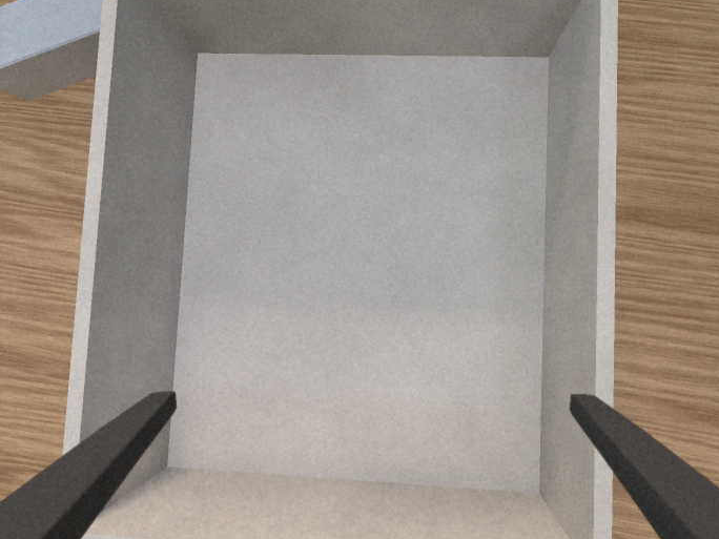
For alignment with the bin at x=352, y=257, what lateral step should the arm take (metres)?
0.01 metres left.
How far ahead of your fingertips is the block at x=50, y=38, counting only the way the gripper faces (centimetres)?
16 centimetres.
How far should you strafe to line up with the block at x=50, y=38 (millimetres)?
153 millimetres left.
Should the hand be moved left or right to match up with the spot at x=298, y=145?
Left.
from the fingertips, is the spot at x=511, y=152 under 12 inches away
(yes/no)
Yes.
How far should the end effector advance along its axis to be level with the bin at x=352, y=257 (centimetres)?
15 centimetres.
